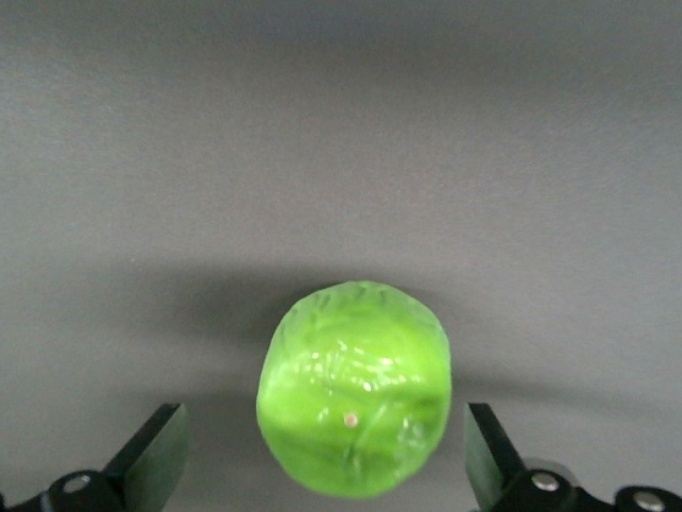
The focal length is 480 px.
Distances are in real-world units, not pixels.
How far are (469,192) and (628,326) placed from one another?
0.280 feet

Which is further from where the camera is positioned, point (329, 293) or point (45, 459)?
point (45, 459)

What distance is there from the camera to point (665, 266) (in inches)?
7.42

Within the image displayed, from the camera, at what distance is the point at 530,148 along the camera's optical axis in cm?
18.9

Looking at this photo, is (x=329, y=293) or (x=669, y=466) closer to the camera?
(x=329, y=293)

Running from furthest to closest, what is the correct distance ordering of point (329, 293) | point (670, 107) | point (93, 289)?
1. point (93, 289)
2. point (670, 107)
3. point (329, 293)

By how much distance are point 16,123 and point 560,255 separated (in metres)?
0.237

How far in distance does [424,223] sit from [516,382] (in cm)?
7.7

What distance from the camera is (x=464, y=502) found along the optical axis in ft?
0.664

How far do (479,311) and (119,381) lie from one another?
0.159 m

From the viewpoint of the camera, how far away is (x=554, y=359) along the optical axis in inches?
7.66

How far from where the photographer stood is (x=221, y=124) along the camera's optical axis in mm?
198

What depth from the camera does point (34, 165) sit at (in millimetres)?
206

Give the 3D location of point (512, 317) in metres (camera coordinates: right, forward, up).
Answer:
(0.071, 0.195, -0.026)

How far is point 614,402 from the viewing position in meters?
0.194

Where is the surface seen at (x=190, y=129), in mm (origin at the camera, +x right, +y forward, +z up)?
(-63, 199, 53)

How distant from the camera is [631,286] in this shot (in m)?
0.190

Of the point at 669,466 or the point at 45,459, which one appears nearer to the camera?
the point at 669,466

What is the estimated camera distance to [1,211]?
0.208 meters

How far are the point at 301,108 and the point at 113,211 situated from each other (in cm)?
9.2

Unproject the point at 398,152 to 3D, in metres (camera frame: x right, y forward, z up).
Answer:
(0.024, 0.193, 0.042)

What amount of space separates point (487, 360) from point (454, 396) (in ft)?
0.067

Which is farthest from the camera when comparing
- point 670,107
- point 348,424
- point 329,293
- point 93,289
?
point 93,289
